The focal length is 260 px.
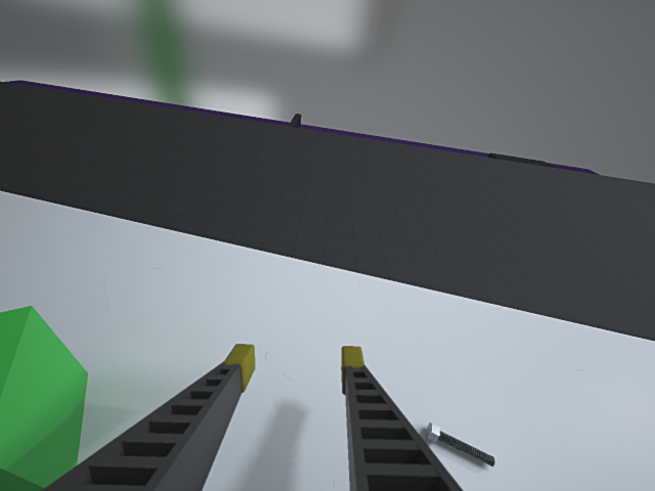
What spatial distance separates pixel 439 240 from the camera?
0.256 m

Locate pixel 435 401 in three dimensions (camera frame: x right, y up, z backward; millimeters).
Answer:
(55, -79, -133)

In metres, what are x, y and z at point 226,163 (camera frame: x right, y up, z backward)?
(-0.127, 0.104, -0.332)

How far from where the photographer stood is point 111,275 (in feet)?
0.549

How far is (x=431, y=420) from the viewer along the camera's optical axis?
126 millimetres

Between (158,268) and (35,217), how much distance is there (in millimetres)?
118

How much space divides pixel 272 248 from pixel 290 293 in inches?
1.98

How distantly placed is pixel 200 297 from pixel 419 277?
15.9 cm

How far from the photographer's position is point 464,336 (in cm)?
16.8

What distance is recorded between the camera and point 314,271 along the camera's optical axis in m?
0.196

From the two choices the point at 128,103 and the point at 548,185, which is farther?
the point at 128,103

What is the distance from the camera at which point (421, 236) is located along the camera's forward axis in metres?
0.257

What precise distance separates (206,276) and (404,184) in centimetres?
28.0

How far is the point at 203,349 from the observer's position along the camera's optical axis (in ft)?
0.452

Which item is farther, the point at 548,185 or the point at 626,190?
the point at 626,190

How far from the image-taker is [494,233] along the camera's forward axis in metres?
0.283
